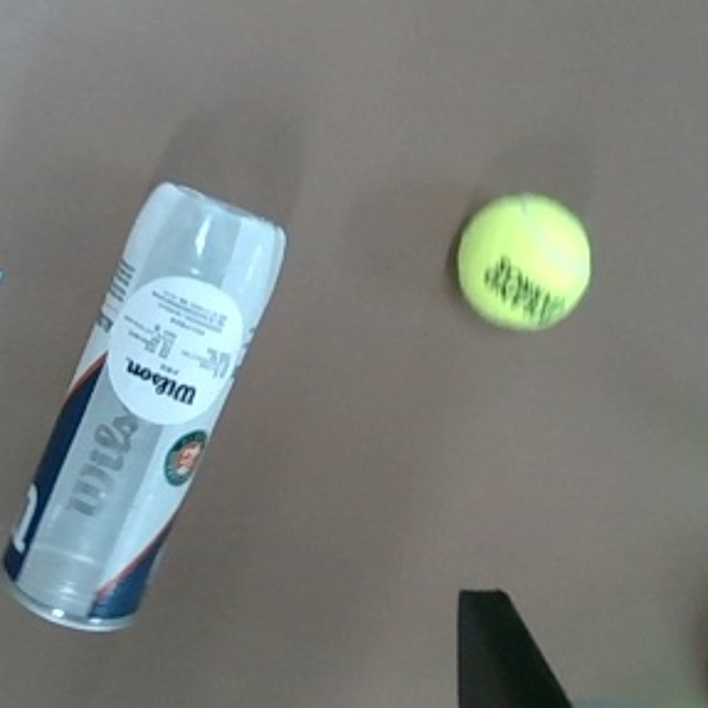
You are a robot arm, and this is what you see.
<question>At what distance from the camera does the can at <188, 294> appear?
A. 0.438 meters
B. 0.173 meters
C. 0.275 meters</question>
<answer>A</answer>
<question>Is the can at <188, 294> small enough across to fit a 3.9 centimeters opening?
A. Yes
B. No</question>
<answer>B</answer>
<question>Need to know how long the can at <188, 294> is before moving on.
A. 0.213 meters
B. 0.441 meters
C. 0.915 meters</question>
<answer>A</answer>
